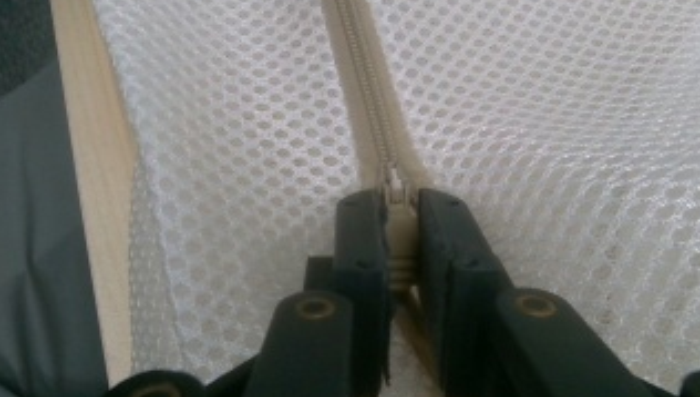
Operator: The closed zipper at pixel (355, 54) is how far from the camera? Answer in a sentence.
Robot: I'd say 0.12 meters.
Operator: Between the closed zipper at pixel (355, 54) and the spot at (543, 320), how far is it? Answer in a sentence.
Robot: It comes to 0.08 meters.
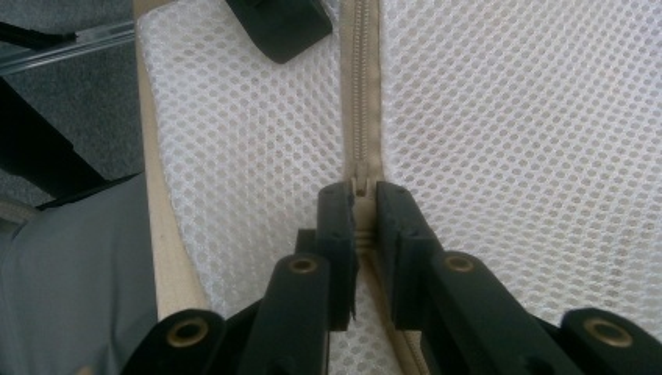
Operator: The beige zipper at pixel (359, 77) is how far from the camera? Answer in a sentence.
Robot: I'd say 0.12 meters.
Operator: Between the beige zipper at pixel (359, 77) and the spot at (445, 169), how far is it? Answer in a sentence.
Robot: It comes to 0.04 meters.
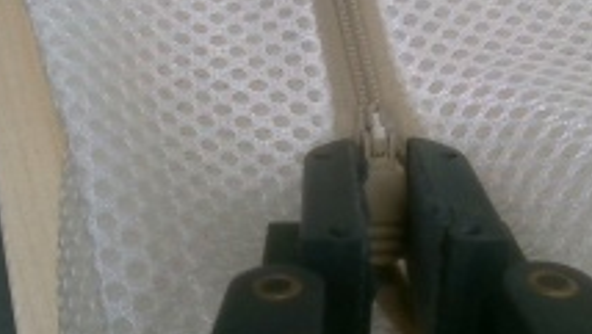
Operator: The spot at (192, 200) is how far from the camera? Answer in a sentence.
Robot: I'd say 0.10 meters.
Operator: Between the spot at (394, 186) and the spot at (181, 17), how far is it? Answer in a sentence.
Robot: It comes to 0.05 meters.
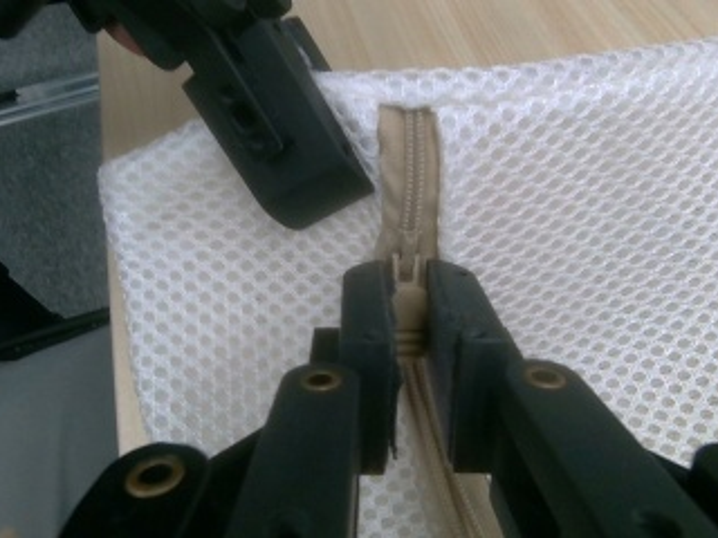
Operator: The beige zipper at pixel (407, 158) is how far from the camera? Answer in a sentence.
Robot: I'd say 0.12 meters.
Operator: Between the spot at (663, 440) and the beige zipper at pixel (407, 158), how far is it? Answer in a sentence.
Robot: It comes to 0.09 meters.
